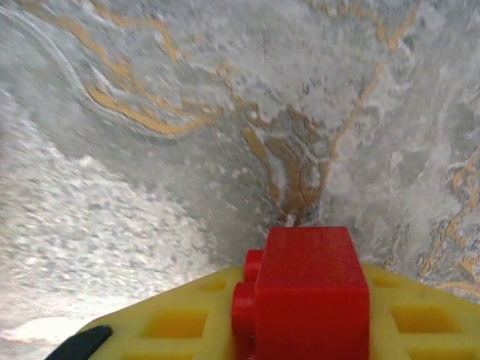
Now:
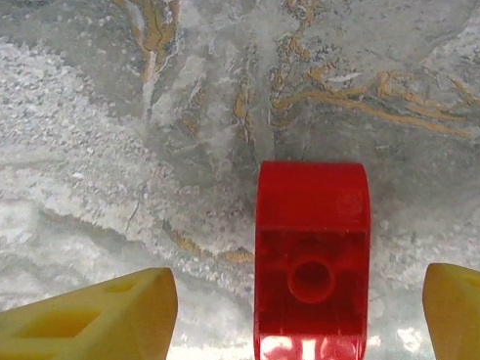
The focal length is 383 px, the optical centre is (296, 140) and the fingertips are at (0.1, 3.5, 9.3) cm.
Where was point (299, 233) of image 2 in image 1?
out of view
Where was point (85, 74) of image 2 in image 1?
[208, 230]
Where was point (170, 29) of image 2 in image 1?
[315, 193]
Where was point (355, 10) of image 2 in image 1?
out of view
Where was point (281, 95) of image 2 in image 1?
[425, 282]
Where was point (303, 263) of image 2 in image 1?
out of view
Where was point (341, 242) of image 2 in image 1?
out of view
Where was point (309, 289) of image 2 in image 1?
out of view
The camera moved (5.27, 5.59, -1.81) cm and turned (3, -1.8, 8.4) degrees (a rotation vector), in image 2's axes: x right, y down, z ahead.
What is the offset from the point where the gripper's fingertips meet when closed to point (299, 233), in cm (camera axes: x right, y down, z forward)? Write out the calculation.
In image 1: out of view, so can't triangulate
Depth ≈ 9.7 cm
Right of the camera = (x − centre x) × depth / focal length = (299 − 296) × 9.7 / 383 = 0.1 cm
Down from the camera = (y − centre y) × depth / focal length = (233 − 140) × 9.7 / 383 = 2.4 cm
Offset = (right, down, depth) − fingertips = (0.1, 2.4, 9.7) − (0.1, 3.5, 9.3) = (0.0, -1.1, 0.4) cm
Between the fingers? maybe
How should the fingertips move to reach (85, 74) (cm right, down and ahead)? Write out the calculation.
In image 1: (208, 230)
Lens distortion: small
With the camera's turn undone = (208, 230) rotated by (-3, 1.8, -8.4) degrees = (235, 262)
Parallax in y = 262 − 74 = 188 px
Pixels from centre = 262 − 140 = 122 px
Depth = (focal length × move down − pixels from centre × move ahead) / parallax = (383 × 5.59 − 122 × (-1.81)) / 188 = (2140.97 − (-220.82)) / 188 = 2361.79 / 188 = 12.6 cm
Right of the camera = (x − centre x) × depth / focal length = (85 − 296) × 12.6 / 383 = -6.9 cm
Down from the camera = (y − centre y) × depth / focal length = (74 − 140) × 12.6 / 383 = -2.2 cm
Offset = (right, down, depth) − fingertips = (-6.9, -2.2, 12.6) − (0.1, 3.5, 9.3) = (-7.0, -5.7, 3.3) cm
Between the fingers? no
